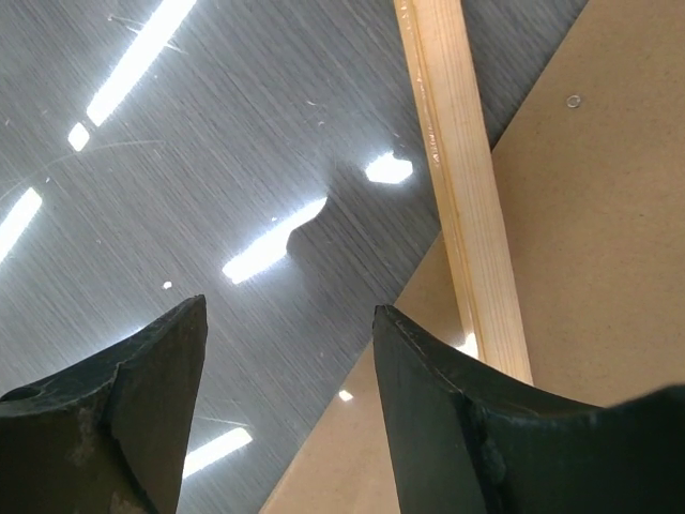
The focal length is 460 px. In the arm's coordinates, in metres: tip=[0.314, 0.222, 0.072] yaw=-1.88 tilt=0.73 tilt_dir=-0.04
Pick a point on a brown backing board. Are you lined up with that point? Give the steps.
Brown backing board: at (621, 168)
Going straight down, the gripper lands at: (318, 272)
Offset right in the picture ≈ 0.112 m
Offset up in the picture ≈ 0.046 m
Picture right, in the arm's axes = (cos(yaw), sin(yaw)) = (cos(-1.88), sin(-1.88)) = (-0.304, -0.953)
Picture up, in the arm's axes = (-sin(yaw), cos(yaw)) = (0.953, -0.304)
Move = offset right * picture right + offset up * picture up = 0.112 * (-0.304, -0.953) + 0.046 * (0.953, -0.304) = (0.010, -0.121) m
Target = tip + move = (0.314, 0.222) + (0.010, -0.121) = (0.324, 0.101) m
Distance to move = sqrt(0.010^2 + (-0.121)^2) = 0.121 m
Lined up (within 0.02 m)? 0.121 >= 0.02, so no
